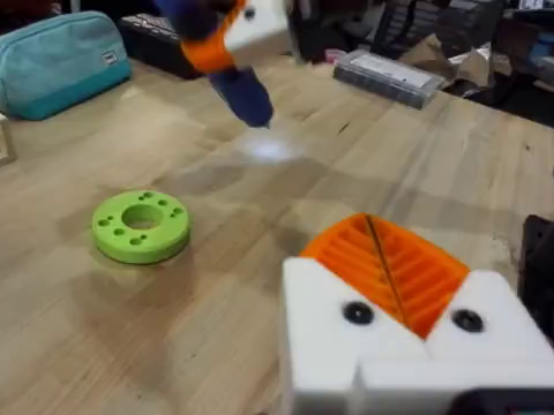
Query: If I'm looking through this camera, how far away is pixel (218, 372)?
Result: 0.301 m from the camera.
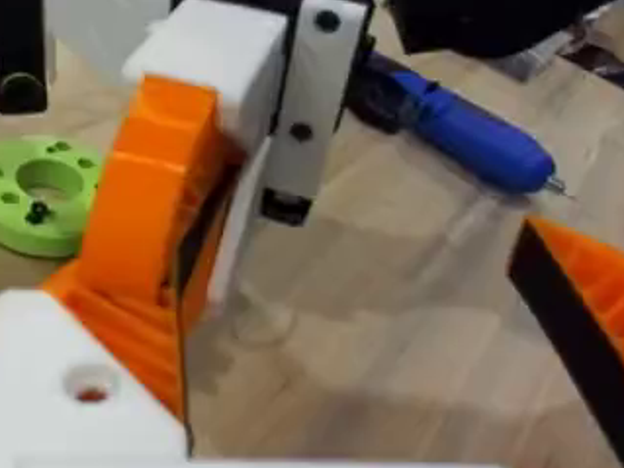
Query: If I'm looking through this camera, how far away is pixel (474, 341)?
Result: 0.451 m from the camera.
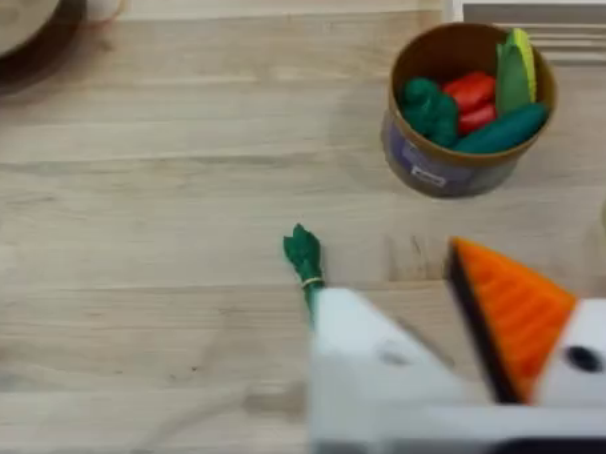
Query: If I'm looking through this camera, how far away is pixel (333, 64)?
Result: 0.537 m from the camera.
